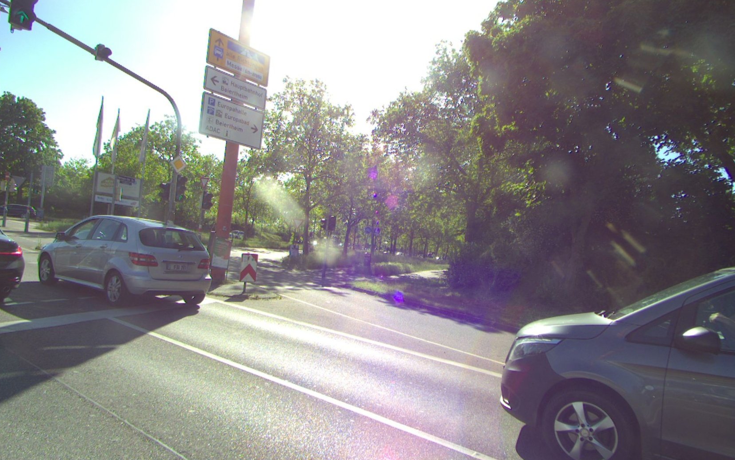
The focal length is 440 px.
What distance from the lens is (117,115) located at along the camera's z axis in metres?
37.1

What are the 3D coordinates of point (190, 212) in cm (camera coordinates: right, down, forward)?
(-2923, -263, 7319)

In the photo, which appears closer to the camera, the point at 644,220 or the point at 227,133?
the point at 227,133

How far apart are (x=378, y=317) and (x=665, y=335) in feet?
26.1

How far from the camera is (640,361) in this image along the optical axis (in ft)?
10.8

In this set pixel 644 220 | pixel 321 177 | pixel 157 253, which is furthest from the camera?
pixel 321 177

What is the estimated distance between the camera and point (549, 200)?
12672mm

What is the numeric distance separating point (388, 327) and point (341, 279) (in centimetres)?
1222

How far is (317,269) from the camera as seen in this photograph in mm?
26300

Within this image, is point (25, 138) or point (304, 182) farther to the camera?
point (25, 138)

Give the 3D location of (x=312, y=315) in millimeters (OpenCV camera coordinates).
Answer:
(-1248, 1884, 9883)

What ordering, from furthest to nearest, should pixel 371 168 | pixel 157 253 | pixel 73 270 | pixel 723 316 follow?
pixel 371 168 > pixel 73 270 > pixel 157 253 > pixel 723 316

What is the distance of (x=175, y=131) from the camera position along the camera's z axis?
40.3m

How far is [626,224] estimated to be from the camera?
1538cm

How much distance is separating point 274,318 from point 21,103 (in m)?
66.2

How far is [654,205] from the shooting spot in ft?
48.6

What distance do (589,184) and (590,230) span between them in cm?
505

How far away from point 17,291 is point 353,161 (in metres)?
28.0

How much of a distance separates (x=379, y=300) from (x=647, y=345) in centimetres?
1185

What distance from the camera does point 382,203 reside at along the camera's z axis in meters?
31.2

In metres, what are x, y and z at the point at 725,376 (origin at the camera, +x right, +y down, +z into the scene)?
(2.55, 1.00, 3.00)

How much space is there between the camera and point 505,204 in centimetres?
1549

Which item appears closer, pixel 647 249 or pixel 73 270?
pixel 73 270
